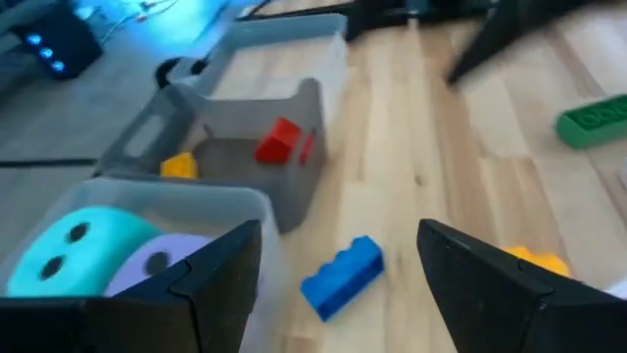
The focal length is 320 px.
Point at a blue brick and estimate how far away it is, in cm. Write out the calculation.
Position in the image: (342, 277)
Edges: (310, 304), (378, 247)
Span in pixels = √((378 - 310)² + (304 - 247)²) = 89 px
Real span ≈ 6.4 cm
Depth = focal length × real span / span in pixels = 320 × 6.4 / 89 = 23.0 cm
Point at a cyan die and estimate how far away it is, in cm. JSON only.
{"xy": [72, 249], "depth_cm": 22.0}
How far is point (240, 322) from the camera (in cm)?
8.4
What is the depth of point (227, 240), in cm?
8.6
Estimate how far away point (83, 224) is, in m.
0.235
